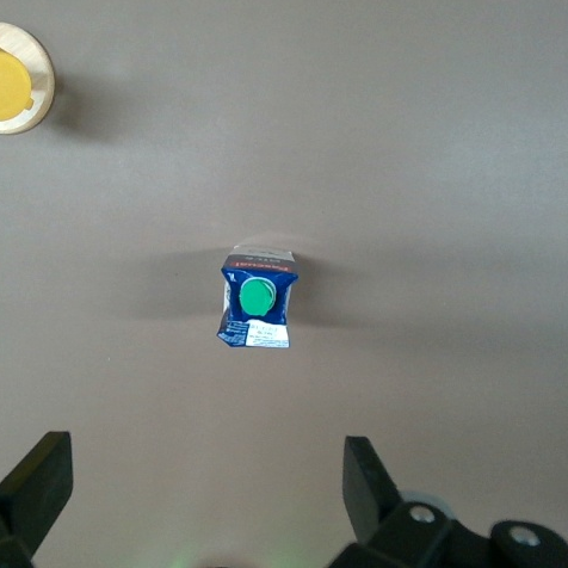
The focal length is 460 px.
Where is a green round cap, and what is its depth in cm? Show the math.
Position in the image: (259, 290)
Opposite edges: (258, 277), (258, 315)
Span in pixels = 315 − 277 = 38 px
Real span ≈ 3.4 cm
Depth = focal length × real span / span in pixels = 460 × 3.4 / 38 = 41.2 cm
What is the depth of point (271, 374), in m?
0.638
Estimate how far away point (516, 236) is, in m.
0.584
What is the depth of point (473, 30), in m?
0.545
